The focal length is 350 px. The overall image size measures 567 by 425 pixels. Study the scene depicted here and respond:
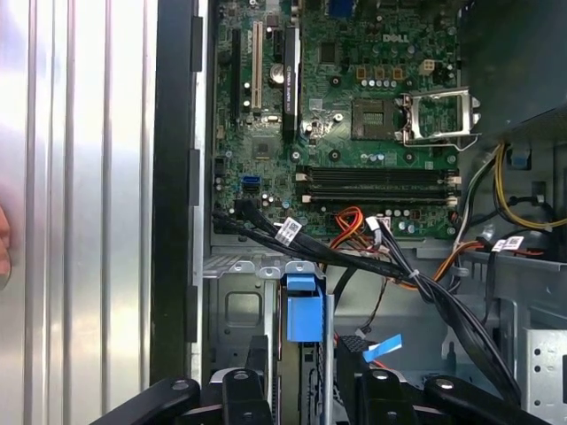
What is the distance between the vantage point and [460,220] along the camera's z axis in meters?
0.350

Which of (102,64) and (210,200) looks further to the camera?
(102,64)

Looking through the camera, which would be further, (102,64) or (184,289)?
(102,64)

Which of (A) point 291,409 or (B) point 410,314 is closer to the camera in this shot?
(A) point 291,409

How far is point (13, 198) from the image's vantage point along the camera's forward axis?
1.191ft

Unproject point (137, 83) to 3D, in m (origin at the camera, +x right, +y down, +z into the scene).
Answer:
(-0.151, -0.140, 0.367)

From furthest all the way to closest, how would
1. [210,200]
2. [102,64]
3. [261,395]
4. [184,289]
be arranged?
[102,64] > [210,200] > [184,289] > [261,395]

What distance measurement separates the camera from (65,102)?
365mm

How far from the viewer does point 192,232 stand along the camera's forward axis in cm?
19.7

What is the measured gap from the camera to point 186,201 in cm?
19.3

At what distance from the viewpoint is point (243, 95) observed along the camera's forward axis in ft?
1.138

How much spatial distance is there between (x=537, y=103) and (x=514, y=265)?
12.2 centimetres

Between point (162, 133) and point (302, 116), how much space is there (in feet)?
0.609

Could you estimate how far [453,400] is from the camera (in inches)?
3.99

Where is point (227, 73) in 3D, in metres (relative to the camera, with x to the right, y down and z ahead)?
(-0.054, -0.143, 0.351)

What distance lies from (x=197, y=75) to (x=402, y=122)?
231 mm

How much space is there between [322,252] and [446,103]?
212mm

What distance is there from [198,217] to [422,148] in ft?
0.835

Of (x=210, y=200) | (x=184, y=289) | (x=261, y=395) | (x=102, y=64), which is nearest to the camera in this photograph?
(x=261, y=395)

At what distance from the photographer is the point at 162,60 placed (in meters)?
0.192

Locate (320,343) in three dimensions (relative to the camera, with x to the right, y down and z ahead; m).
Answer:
(0.023, 0.076, 0.210)

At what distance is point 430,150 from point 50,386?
0.460 meters

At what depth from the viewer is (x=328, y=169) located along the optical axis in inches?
13.58
